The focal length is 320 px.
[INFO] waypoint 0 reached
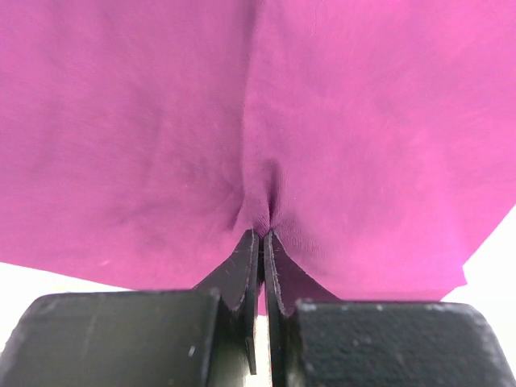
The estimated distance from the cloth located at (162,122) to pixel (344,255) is 149 mm.
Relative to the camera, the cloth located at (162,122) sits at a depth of 174 mm.
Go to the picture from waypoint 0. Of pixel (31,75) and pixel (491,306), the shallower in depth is pixel (31,75).
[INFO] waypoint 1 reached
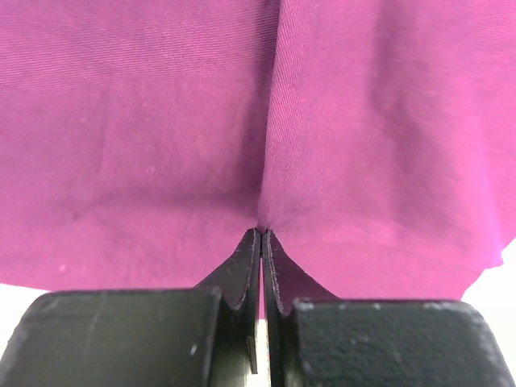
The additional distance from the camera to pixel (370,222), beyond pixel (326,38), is 57 mm.
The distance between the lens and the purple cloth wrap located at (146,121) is 134 mm.
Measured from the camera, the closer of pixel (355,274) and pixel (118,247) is pixel (118,247).
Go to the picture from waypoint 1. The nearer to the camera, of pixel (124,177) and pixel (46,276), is pixel (124,177).
